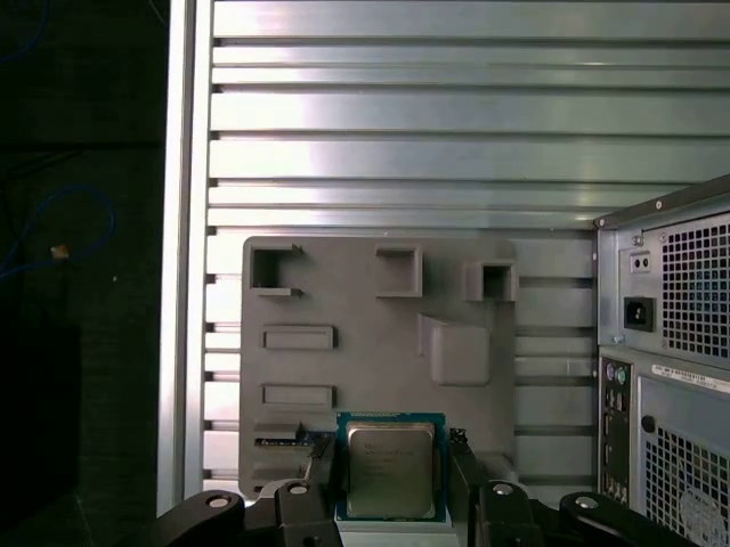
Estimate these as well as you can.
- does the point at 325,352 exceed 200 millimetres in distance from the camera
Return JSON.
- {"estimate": true}
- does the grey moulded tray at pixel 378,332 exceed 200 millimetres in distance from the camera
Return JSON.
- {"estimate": true}
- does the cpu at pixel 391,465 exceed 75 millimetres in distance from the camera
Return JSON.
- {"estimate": true}
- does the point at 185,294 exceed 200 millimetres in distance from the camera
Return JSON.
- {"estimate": true}
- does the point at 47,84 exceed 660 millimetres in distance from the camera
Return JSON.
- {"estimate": true}
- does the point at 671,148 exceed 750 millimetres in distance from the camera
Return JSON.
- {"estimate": false}
